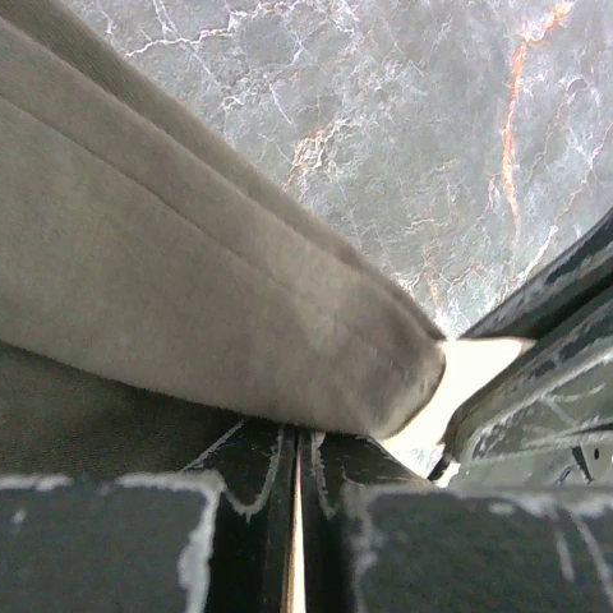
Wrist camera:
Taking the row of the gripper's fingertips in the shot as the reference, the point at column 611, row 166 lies above it.
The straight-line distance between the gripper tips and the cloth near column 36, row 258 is 2.8 inches.
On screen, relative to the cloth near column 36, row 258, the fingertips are lower.
